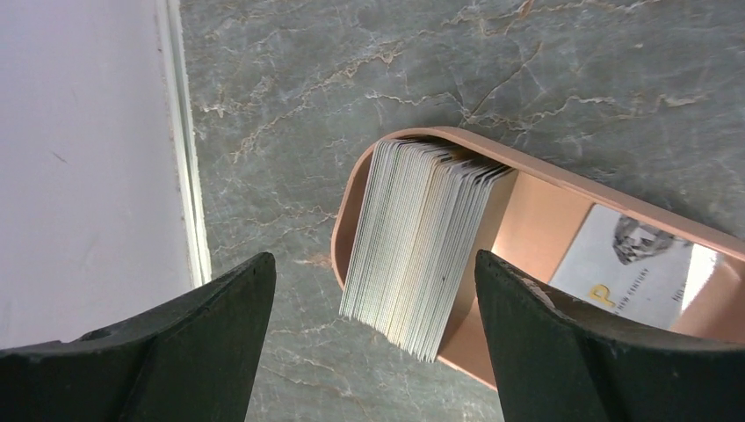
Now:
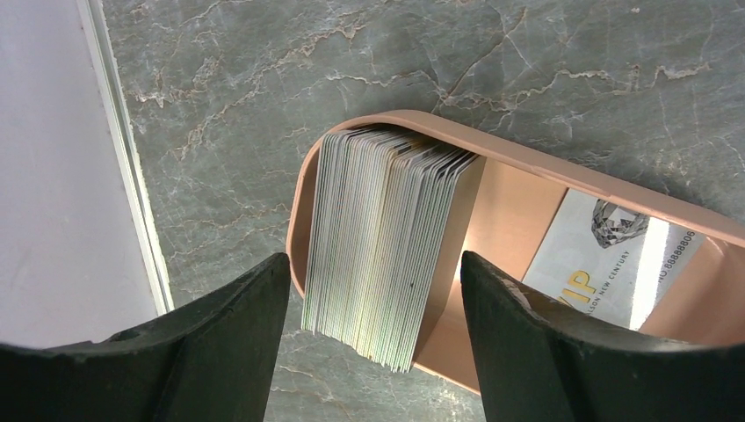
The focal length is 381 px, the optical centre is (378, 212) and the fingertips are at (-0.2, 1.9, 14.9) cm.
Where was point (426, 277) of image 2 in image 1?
[457, 272]
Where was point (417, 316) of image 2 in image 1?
[446, 308]
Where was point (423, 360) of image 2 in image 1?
[446, 355]
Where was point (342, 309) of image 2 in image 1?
[378, 299]
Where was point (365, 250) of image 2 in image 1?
[404, 246]
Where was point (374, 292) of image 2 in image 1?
[409, 284]
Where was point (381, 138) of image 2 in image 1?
[426, 148]
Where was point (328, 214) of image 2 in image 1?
[374, 212]
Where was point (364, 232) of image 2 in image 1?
[404, 229]
